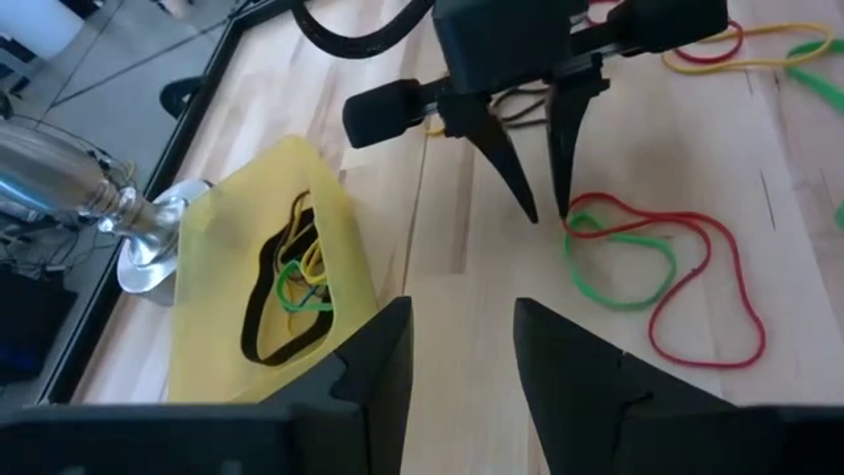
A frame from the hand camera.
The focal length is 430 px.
Tell me the sideways distance I'd have to cover to line up with the shallow yellow plastic bin seen at (239, 215). -> The TCP must translate sideways to align with the shallow yellow plastic bin seen at (239, 215), by 6.8 in left.
Teleop check — nudging the hand 20 in forward, would it still be short of the shallow yellow plastic bin seen at (239, 215)? Write 1 for yes and 0 for no. -> 0
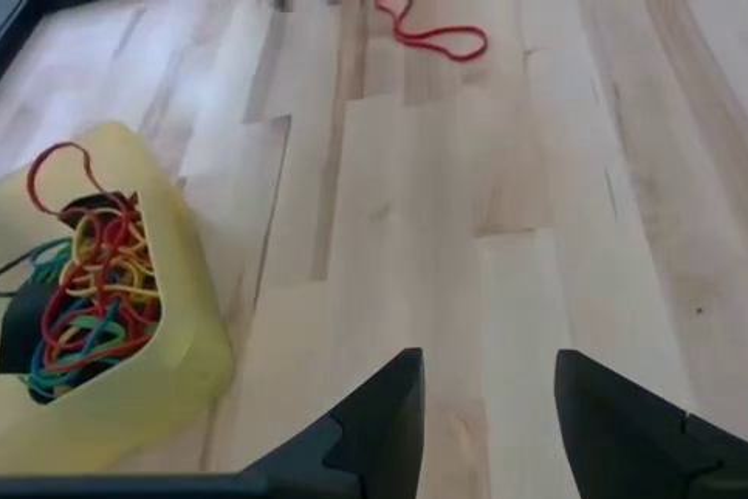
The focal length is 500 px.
Tell me the sideways distance I'd have to cover to line up with the shallow yellow plastic bin seen at (13, 436). -> The TCP must translate sideways to align with the shallow yellow plastic bin seen at (13, 436), by 7.5 in left.
Teleop check — nudging the hand 1 in forward, would it still be short of the shallow yellow plastic bin seen at (13, 436)? Write 1 for yes and 0 for no. -> 1
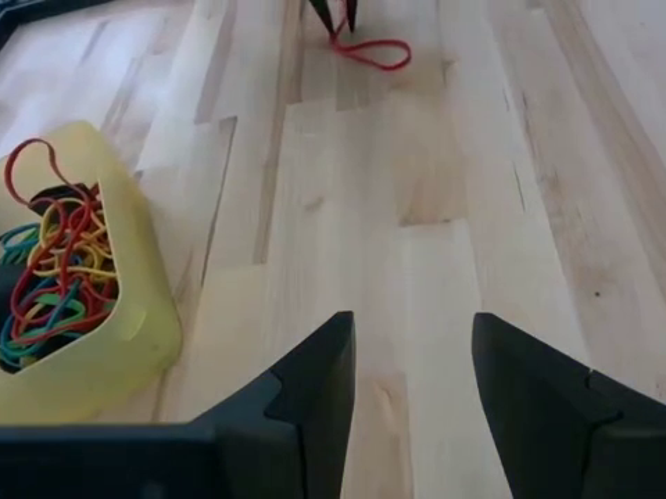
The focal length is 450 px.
Tell me the sideways distance I'd have to cover to line up with the shallow yellow plastic bin seen at (85, 379). -> The TCP must translate sideways to align with the shallow yellow plastic bin seen at (85, 379), by 6.3 in left.
Teleop check — nudging the hand 2 in forward, would it still be short of the shallow yellow plastic bin seen at (85, 379)? Write 1 for yes and 0 for no. -> 1
